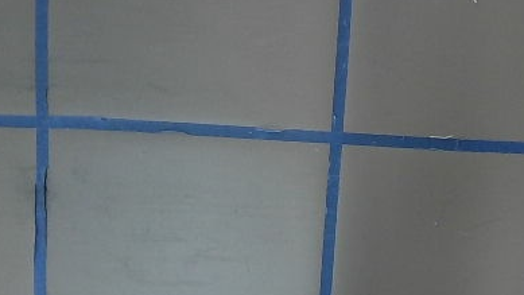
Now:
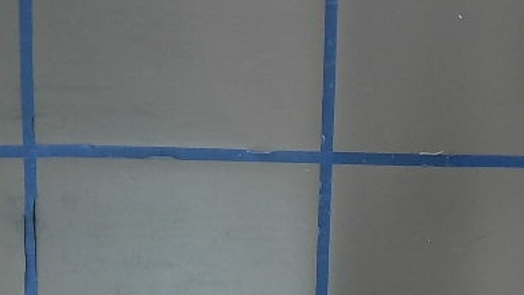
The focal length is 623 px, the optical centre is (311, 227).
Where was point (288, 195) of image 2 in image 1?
[298, 174]
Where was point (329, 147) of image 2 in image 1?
[339, 127]
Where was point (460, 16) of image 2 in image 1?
[475, 0]
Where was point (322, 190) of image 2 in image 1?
[331, 170]
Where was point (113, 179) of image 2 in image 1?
[124, 152]
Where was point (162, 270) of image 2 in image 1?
[170, 244]
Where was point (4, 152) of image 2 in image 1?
[17, 122]
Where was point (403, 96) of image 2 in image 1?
[415, 78]
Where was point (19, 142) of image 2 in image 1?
[32, 112]
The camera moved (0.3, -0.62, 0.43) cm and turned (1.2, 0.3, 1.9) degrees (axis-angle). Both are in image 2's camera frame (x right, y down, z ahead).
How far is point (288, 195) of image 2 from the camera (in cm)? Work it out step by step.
Same point in image 1: (298, 174)
Lens distortion: small
Corrected for the turn = (298, 174) rotated by (-1.2, -0.3, -1.9) degrees = (293, 188)
Shift in y = 188 - 195 = -7 px, too small to triangulate
Depth ≈ 51.0 cm
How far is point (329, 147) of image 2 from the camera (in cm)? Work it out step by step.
Same point in image 1: (339, 127)
Lens distortion: small
Corrected for the turn = (339, 127) rotated by (-1.2, -0.3, -1.9) degrees = (333, 140)
Shift in y = 140 - 147 = -7 px, too small to triangulate
Depth ≈ 50.5 cm
